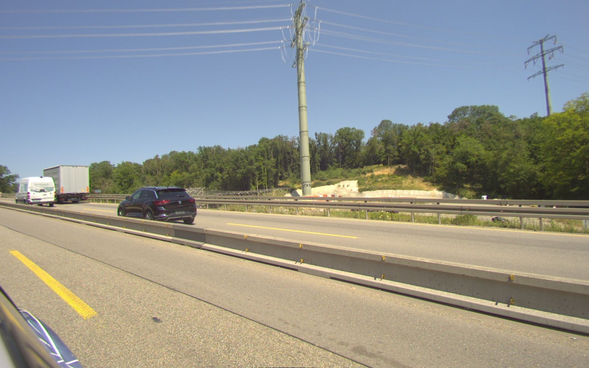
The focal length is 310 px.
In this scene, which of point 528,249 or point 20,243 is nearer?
point 528,249

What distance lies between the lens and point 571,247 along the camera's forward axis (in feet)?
21.9

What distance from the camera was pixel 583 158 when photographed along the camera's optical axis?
62.6 meters

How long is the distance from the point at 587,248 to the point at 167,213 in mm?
11250

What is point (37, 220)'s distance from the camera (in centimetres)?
1591

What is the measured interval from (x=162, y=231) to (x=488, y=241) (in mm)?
8626

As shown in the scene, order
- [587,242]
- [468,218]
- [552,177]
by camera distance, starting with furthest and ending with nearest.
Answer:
[552,177] > [468,218] > [587,242]

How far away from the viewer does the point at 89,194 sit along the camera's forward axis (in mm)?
31522

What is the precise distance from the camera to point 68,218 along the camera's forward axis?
14.9 metres

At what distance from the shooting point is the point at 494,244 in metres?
7.26

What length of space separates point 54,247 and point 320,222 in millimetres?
8391

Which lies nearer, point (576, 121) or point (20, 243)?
point (20, 243)

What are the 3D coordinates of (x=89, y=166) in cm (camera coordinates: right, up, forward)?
(-2065, 169, 3146)

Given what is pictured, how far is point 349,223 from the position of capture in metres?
11.6

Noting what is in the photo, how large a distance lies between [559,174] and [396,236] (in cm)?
8097

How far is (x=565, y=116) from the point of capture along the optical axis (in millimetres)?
65591

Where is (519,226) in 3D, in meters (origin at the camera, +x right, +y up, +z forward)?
(7.52, -1.38, 10.04)

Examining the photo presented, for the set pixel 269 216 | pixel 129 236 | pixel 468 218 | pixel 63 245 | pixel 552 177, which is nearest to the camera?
pixel 63 245

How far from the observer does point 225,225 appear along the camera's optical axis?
38.8 feet

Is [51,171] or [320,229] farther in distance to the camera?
[51,171]

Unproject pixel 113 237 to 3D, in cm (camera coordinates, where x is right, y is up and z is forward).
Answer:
(-555, -165, 961)

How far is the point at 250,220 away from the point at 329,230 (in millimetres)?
4640

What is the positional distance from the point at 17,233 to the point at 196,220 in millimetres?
6585
